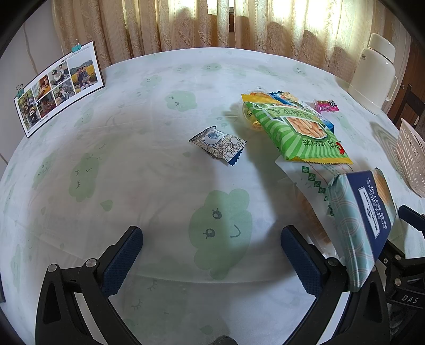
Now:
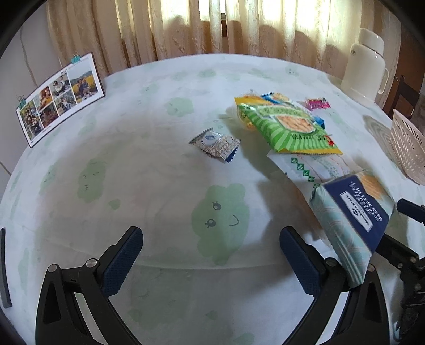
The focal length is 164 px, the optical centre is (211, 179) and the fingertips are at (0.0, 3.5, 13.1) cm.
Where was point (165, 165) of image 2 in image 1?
[163, 165]
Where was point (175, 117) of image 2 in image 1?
[176, 111]
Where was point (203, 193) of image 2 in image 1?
[203, 198]
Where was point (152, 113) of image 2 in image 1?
[152, 106]
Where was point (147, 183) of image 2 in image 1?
[143, 183]
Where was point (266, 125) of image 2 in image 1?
[276, 128]
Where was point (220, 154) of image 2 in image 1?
[223, 156]
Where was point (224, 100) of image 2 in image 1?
[229, 96]
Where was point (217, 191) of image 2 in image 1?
[218, 198]
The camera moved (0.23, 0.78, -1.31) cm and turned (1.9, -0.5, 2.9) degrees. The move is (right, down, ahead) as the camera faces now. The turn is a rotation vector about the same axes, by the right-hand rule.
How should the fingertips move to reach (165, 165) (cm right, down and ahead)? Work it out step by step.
Same point in image 1: (163, 165)
Lens distortion: small
Corrected for the turn = (163, 165) rotated by (-1.9, 0.5, -2.9) degrees = (164, 173)
Shift in y = 173 - 165 = 8 px, too small to triangulate
Estimated depth ≈ 16.0 cm
Right of the camera ≈ -4.7 cm
Down from the camera ≈ -1.4 cm
From the fingertips = (right, down, depth) - fingertips = (-4.7, -1.4, 16.0) - (0.0, 3.5, 13.1) = (-4.7, -4.9, 2.9) cm
Between the fingers? no
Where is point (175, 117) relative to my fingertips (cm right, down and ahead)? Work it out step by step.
Same point in image 1: (176, 111)
Lens distortion: small
Corrected for the turn = (176, 111) rotated by (-1.9, 0.5, -2.9) degrees = (175, 119)
Shift in y = 119 - 117 = 2 px, too small to triangulate
Estimated depth ≈ 21.3 cm
Right of the camera ≈ -5.0 cm
Down from the camera ≈ -8.7 cm
From the fingertips = (right, down, depth) - fingertips = (-5.0, -8.7, 21.3) - (0.0, 3.5, 13.1) = (-5.0, -12.2, 8.2) cm
Between the fingers? no
